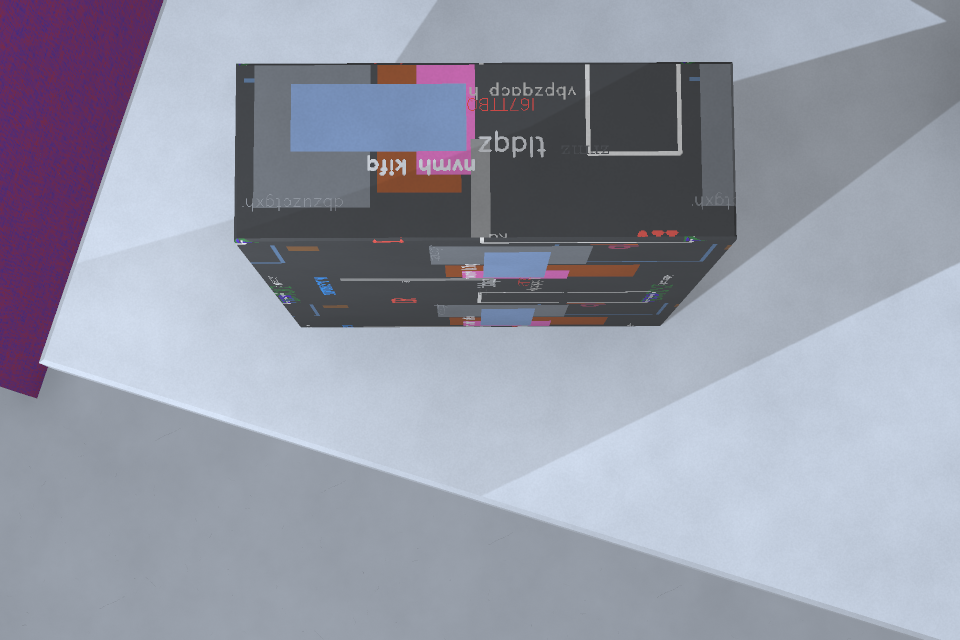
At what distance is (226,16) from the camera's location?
2.461 feet

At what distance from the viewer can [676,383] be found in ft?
2.402

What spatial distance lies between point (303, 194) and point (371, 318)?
184mm

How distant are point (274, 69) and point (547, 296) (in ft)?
0.518

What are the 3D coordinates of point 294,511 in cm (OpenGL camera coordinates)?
(-16.5, -17.1, -158.3)

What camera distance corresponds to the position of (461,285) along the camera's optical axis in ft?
2.019

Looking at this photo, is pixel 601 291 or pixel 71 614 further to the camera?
pixel 71 614

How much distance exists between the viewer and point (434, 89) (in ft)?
1.735

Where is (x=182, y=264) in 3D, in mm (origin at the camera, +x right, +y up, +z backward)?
(-123, 23, -737)

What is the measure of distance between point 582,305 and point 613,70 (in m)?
0.155

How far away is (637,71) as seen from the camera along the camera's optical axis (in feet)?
1.738

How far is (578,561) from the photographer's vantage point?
5.181ft

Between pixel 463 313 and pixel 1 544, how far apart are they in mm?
1002

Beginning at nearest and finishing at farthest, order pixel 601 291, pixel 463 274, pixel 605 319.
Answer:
pixel 463 274, pixel 601 291, pixel 605 319

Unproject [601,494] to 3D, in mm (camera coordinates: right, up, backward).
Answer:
(50, -71, -726)

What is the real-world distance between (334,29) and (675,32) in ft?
0.473

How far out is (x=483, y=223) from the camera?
0.524 m

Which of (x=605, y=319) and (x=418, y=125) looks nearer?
(x=418, y=125)

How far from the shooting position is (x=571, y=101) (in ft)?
1.734

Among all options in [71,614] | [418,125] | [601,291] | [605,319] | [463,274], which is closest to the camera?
[418,125]

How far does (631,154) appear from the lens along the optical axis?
52.7 centimetres

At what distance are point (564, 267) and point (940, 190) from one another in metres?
0.238

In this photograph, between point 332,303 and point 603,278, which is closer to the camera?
point 603,278
